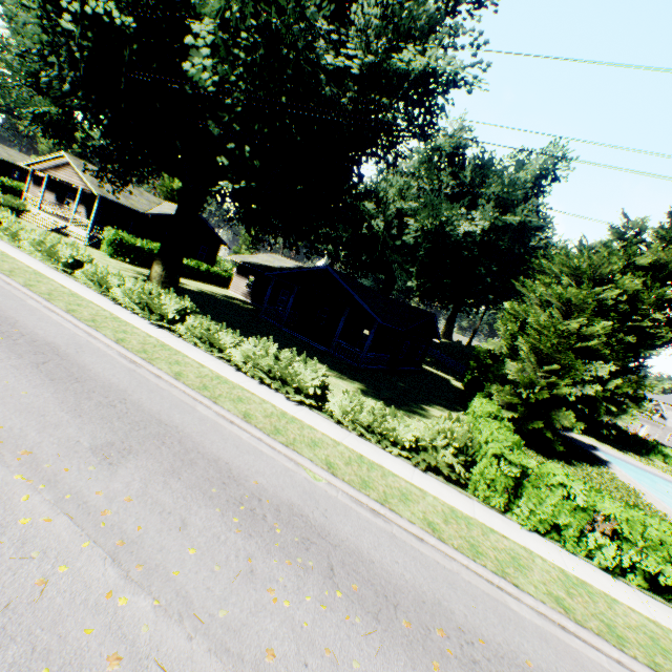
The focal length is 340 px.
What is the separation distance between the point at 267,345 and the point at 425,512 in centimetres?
778

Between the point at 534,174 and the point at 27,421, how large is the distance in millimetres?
41599

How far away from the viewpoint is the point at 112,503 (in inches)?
196

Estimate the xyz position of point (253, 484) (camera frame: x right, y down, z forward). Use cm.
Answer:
(-164, 296, 670)

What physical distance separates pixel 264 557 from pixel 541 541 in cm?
781

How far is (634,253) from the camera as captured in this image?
35625mm

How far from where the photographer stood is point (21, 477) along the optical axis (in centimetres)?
481

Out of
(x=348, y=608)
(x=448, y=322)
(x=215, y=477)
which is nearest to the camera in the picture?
(x=348, y=608)

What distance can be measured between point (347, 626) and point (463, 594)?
267cm

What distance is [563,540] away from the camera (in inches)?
360

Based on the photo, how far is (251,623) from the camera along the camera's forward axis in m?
4.10

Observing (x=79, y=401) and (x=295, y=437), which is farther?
(x=295, y=437)

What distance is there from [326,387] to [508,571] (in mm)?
7412

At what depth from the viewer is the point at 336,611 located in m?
4.70

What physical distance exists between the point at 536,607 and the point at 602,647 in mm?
1109

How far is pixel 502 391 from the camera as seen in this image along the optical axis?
61.8ft

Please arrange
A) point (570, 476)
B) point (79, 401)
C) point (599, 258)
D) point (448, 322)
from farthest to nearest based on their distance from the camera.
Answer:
1. point (448, 322)
2. point (599, 258)
3. point (570, 476)
4. point (79, 401)

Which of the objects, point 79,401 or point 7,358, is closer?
point 79,401

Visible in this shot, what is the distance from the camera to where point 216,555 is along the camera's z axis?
481 centimetres

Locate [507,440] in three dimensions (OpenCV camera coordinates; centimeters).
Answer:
(582, 354, 1139)

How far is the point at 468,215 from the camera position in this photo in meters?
33.1

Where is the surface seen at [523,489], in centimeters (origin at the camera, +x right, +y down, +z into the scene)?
(525, 431, 941)

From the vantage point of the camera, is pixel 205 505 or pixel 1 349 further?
pixel 1 349
